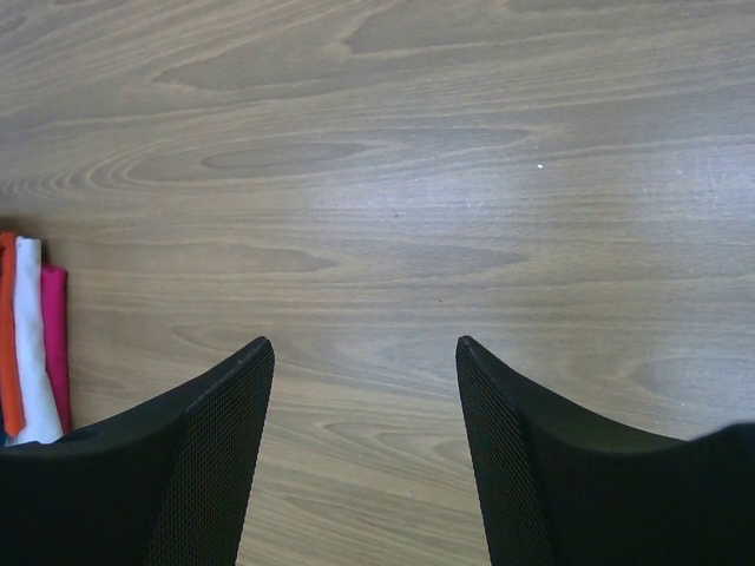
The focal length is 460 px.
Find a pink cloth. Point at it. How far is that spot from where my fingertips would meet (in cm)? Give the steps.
Where the fingertips would meet: at (361, 346), depth ≈ 14.9 cm
Pink cloth: at (53, 276), depth ≈ 48.1 cm
Ahead = object depth - fingertip depth = 48.1 - 14.9 = 33.2 cm
Right of the fingertips ≈ -33.8 cm
Down from the fingertips ≈ -2.9 cm
Distance = √(ahead² + right² + down²) = √(33.2² + (-33.8)² + (-2.9)²) = 47.5 cm
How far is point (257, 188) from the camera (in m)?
0.362
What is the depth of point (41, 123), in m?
0.474
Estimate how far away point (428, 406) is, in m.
0.323
